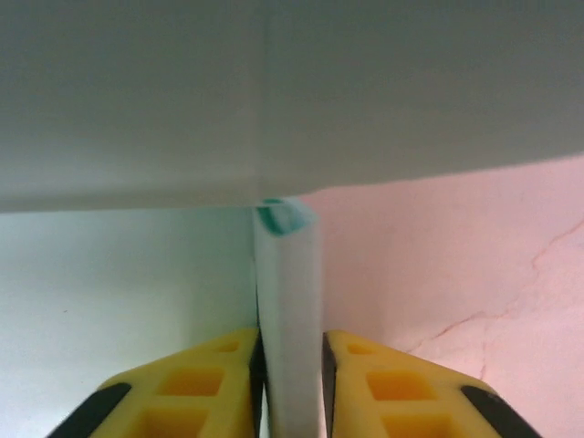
Q: Give me the depth of the thicker raised wall at <289, 292>.
[A] 10.6 cm
[B] 6.9 cm
A: B
Q: How far is point <443, 166> from where the picture was taken?
[A] 9.1 cm
[B] 4.3 cm
A: A
Q: Is point <30, 124> in excess of 14 cm from the lens?
[A] Yes
[B] No
A: B
Q: How far off is point <376, 119> from whoever took this picture?
[A] 13.1 cm
[B] 5.9 cm
[C] 8.8 cm
A: C
Q: Tell me the distance from the viewpoint to point <575, 103>.
[A] 17.5 cm
[B] 9.1 cm
A: B
Q: dist the thicker raised wall at <289, 292> to point <30, 124>?
[A] 7.0 cm
[B] 12.1 cm
[C] 20.9 cm
[D] 4.0 cm
A: A
Q: Can you tell how far point <205, 373> is from the camera?
[A] 11.2 cm
[B] 7.1 cm
A: B
